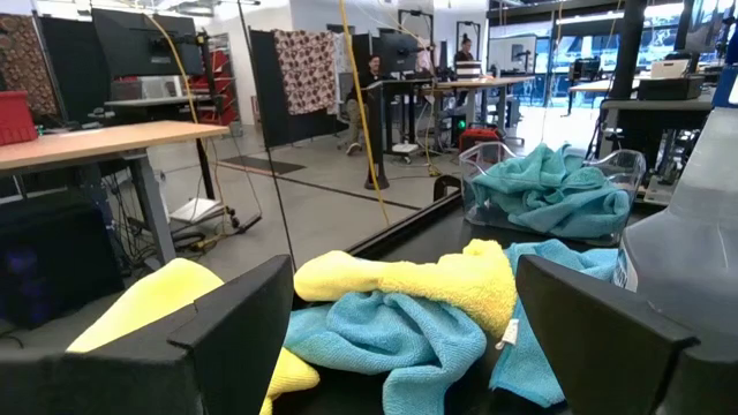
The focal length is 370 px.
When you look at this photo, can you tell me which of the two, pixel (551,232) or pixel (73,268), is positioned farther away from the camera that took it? pixel (73,268)
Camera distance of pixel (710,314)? 0.209 m
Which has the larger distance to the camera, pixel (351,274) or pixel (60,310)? pixel (60,310)
